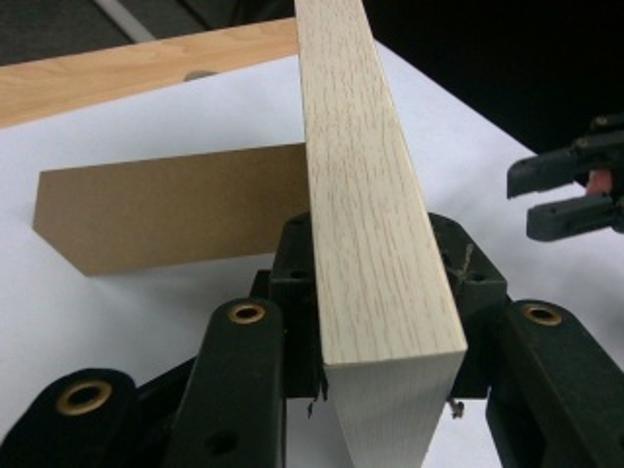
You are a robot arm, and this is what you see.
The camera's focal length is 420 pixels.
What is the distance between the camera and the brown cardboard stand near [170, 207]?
around 225 millimetres
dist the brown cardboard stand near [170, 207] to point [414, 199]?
around 174 millimetres
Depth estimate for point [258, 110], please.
around 391 millimetres
